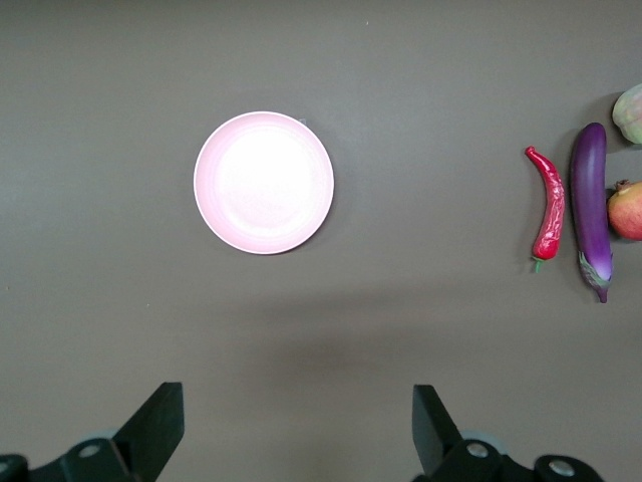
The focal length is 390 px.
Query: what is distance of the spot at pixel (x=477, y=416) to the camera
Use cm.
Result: 59.3
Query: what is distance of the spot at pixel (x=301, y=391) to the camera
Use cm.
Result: 60.0
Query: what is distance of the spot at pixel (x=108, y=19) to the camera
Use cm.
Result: 54.8
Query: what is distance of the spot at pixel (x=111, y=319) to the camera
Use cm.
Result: 60.0
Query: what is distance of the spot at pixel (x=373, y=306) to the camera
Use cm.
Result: 58.1
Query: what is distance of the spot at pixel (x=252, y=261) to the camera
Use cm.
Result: 58.1
